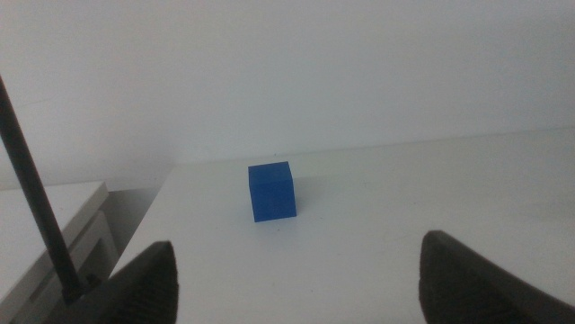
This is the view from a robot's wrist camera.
[INFO] fingertip-to-thin dark rod at x=13, y=136 distance (millimeters): 381
[INFO] end effector approach offset of the blue cube at x=270, y=175 (millimeters): 347
[INFO] gripper lateral delta to the blue cube at x=270, y=175 (millimeters): left: 23
